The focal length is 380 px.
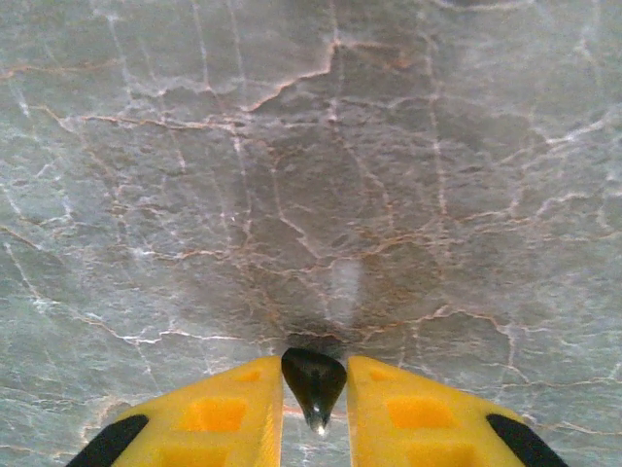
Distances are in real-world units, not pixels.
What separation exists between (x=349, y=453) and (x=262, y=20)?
122mm

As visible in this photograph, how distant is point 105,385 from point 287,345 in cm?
6.5

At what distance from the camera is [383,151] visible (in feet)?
0.224

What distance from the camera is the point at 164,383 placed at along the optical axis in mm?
113

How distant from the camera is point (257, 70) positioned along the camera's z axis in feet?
0.210

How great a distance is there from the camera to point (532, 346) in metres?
0.087

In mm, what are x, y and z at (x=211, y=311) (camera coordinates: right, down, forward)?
(-26, 20, 95)

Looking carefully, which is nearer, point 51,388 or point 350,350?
point 350,350

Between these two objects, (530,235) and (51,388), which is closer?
(530,235)

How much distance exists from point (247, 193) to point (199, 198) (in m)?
0.010

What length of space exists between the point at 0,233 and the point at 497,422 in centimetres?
11.3

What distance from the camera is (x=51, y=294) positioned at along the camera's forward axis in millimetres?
99

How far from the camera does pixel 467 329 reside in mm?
87

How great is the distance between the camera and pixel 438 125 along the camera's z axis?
65mm

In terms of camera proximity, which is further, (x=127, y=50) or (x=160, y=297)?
(x=160, y=297)

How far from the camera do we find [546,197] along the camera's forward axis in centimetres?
6.9

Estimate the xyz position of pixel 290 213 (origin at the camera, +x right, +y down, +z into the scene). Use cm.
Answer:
(-0.5, -0.3, 7.7)

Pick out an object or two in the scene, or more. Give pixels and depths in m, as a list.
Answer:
- small glossy black earbud [313, 384]: 0.088 m
